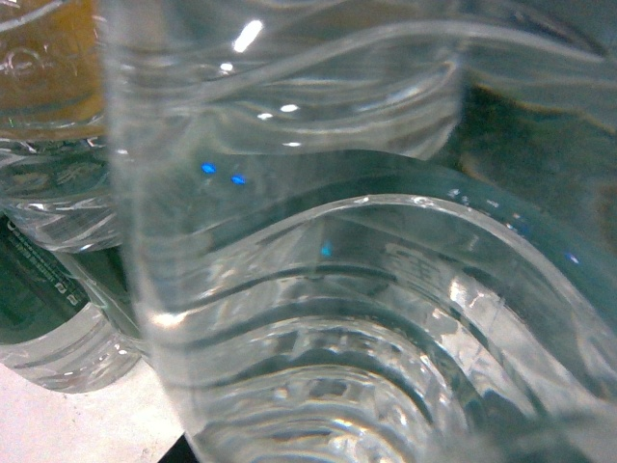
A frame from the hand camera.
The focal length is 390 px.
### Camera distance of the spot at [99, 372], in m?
0.197 m

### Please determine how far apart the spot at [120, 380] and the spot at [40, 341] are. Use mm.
62 mm

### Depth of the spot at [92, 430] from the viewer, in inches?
7.6 in

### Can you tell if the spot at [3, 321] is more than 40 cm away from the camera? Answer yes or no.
No

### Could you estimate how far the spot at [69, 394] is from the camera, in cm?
20.7 cm

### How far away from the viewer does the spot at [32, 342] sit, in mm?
156 mm

